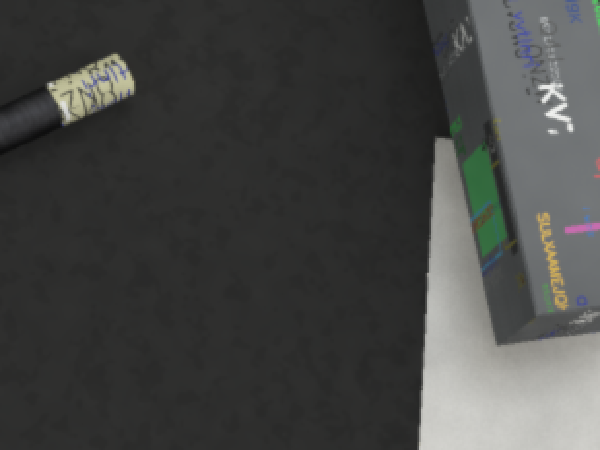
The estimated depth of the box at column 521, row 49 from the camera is 24.7 inches.
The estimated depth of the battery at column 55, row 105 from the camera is 24.4 inches.
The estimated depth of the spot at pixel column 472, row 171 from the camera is 25.3 inches.
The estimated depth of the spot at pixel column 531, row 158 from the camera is 24.3 inches.
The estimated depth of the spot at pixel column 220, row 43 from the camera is 25.7 inches.
